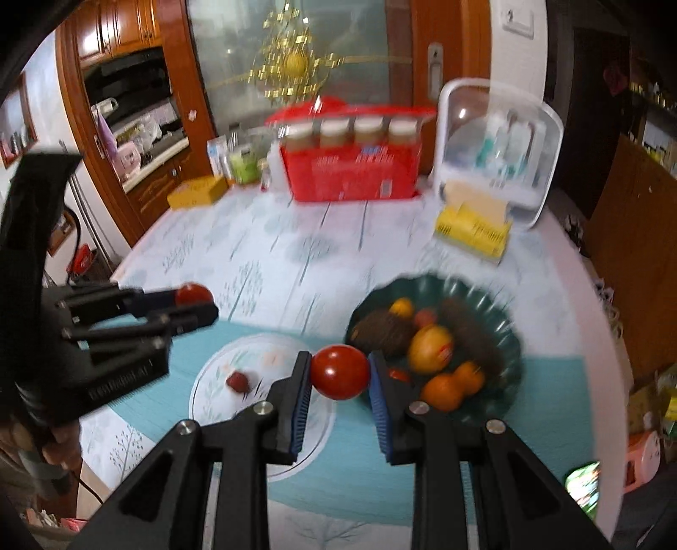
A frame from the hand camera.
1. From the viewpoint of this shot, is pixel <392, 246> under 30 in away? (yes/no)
yes
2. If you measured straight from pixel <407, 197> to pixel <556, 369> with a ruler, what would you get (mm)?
Around 456 mm.
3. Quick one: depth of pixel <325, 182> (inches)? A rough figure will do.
Close to 20 in.
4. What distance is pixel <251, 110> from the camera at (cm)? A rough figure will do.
About 59 cm from the camera.
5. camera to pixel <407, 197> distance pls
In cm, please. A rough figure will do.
That's 54 cm.
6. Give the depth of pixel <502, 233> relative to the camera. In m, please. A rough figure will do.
That's 0.38 m.
